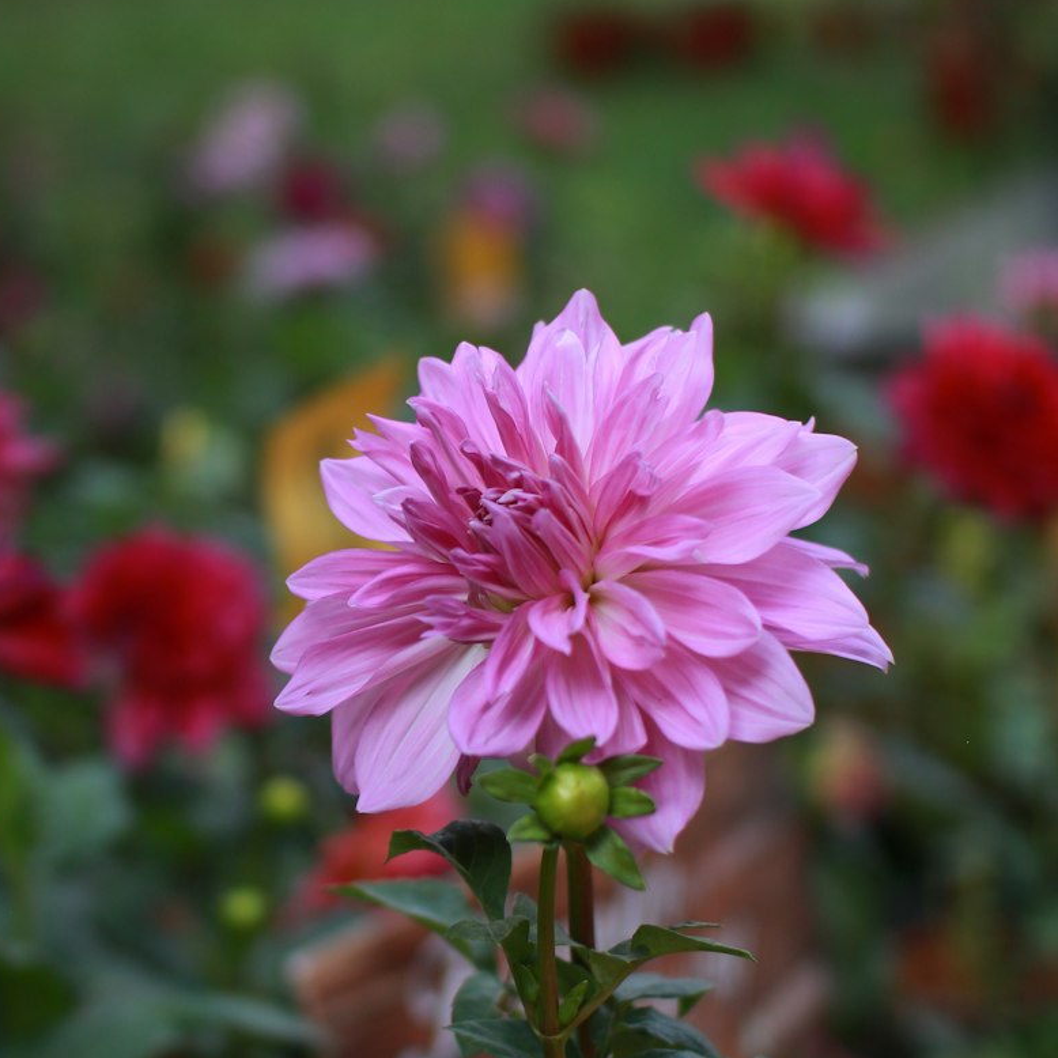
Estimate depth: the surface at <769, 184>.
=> approx. 1058mm
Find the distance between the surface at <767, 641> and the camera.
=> approx. 544mm
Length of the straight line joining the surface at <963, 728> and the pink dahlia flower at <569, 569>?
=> approx. 737mm
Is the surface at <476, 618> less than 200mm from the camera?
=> nope
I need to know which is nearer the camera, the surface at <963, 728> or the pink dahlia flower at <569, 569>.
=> the pink dahlia flower at <569, 569>
